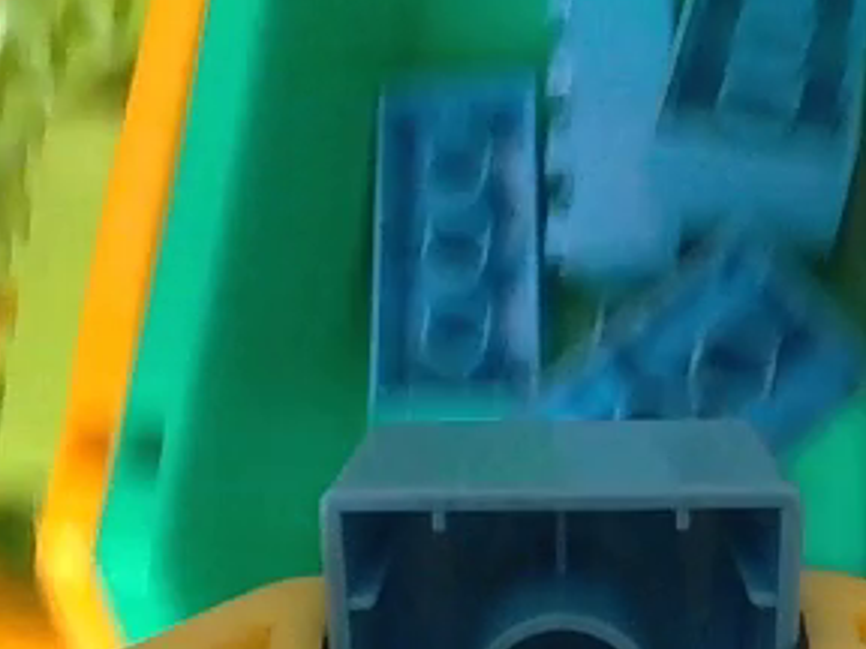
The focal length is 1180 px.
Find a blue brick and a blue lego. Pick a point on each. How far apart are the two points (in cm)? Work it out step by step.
Blue brick: at (557, 596), depth ≈ 7.6 cm
Blue lego: at (759, 130), depth ≈ 18.7 cm
Offset in the image plane ≈ 4.9 cm
Depth offset = 18.7 - 7.6 = 11.1 cm
Total distance = sqrt(offset in the image plane^2 + depth offset^2) = sqrt(4.9^2 + 11.1^2) = 12.1 cm
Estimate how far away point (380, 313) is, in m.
0.22
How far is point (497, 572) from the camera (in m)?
0.08
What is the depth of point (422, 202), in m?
0.23
